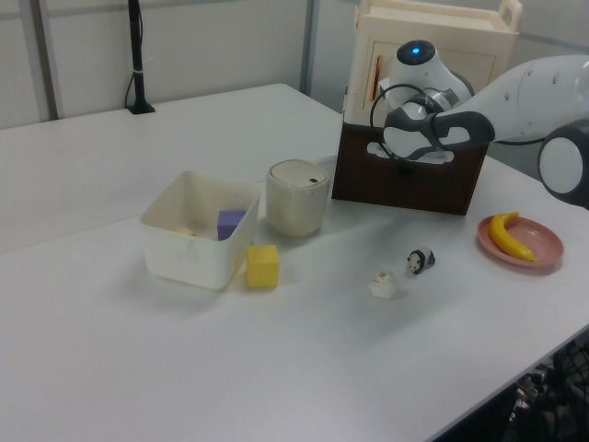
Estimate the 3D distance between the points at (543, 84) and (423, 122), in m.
0.22
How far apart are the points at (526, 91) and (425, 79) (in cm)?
26.7
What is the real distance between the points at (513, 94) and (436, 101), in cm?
21.3
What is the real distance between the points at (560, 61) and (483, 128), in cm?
13.8
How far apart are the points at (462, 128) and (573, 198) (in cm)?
24.3
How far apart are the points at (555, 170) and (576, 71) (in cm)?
14.4
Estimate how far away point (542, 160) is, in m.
0.70
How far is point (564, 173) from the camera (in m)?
0.66
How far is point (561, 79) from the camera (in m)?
0.72
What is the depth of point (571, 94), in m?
0.71
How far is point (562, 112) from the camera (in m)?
0.73
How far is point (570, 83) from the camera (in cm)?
71.3
